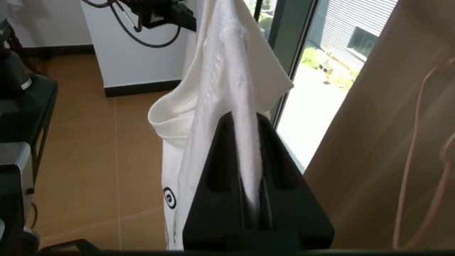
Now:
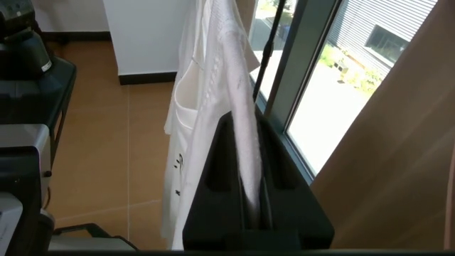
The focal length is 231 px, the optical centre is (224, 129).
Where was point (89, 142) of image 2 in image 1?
[77, 157]
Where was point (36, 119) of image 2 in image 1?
[17, 137]
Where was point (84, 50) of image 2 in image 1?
[68, 64]
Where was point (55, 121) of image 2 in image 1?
[36, 139]
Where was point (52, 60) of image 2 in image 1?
[32, 77]
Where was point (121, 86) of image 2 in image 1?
[107, 98]
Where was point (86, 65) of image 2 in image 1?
[71, 79]
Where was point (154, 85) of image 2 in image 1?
[141, 96]
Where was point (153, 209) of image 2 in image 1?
[145, 220]
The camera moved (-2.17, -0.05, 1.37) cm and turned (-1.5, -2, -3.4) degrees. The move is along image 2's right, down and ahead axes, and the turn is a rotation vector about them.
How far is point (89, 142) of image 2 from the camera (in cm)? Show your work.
Match in image 1: (77, 157)
Lens distortion: small
Corrected for the turn = (77, 157) rotated by (1.5, 2, 3.4) degrees = (87, 142)
Parallax in x = 87 - 89 = -2 px, too small to triangulate
Depth by eye: about 131.8 cm
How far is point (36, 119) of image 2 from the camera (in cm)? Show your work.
Match in image 1: (17, 137)
Lens distortion: small
Corrected for the turn = (17, 137) rotated by (1.5, 2, 3.4) degrees = (31, 119)
Parallax in x = 31 - 36 = -5 px, too small to triangulate
Depth by eye: about 41.6 cm
